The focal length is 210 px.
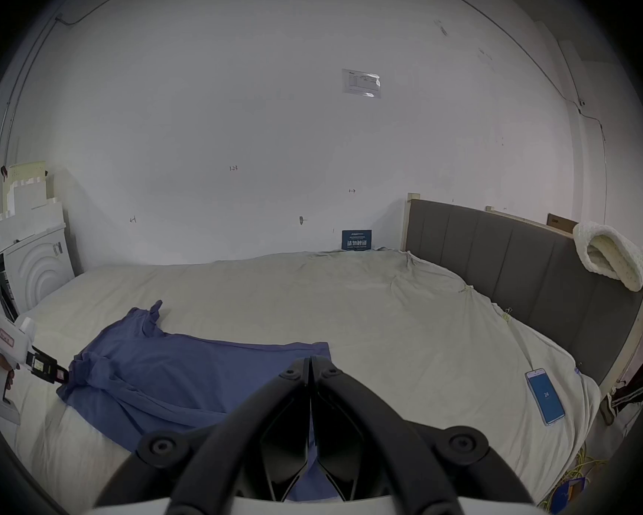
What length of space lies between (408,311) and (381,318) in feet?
0.299

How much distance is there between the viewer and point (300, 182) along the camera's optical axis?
1.025 metres

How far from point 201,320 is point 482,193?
1.861 m

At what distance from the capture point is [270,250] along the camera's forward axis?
1.096m

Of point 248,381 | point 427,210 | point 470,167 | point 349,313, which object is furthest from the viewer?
point 470,167

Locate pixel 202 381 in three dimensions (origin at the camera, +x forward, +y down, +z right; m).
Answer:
(0.313, 0.234, -0.226)

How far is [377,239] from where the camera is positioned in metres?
1.205

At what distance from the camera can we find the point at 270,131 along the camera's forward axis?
2.996 feet

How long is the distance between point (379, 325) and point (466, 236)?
501 mm

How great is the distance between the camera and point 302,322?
1.731ft

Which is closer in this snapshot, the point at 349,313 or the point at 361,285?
the point at 349,313

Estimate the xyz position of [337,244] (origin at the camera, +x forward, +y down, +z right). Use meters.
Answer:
(1.164, -0.072, 0.088)

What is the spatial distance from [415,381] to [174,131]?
1.378 metres

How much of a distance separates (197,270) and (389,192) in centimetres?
108.4

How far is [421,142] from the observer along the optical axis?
1071mm

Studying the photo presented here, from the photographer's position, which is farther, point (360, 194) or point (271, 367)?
point (360, 194)

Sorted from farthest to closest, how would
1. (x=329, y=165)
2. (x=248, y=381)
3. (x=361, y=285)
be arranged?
(x=329, y=165) > (x=361, y=285) > (x=248, y=381)

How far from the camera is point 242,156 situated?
36.37 inches

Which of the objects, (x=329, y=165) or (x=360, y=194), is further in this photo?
(x=360, y=194)

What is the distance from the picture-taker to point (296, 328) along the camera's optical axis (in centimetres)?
50.1

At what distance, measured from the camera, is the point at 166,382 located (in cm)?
28.9

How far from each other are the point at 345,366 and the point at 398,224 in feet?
3.289

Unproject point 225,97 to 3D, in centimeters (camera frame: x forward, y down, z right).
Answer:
(80.0, -82.1, -47.6)
